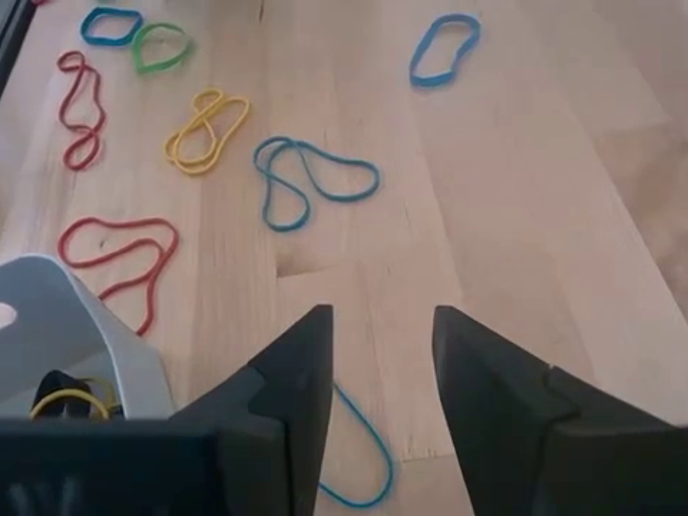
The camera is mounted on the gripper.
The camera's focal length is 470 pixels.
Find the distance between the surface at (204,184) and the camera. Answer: 29.7 centimeters.
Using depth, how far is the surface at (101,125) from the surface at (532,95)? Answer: 30.5 centimeters.
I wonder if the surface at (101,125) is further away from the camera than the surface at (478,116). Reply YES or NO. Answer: YES.
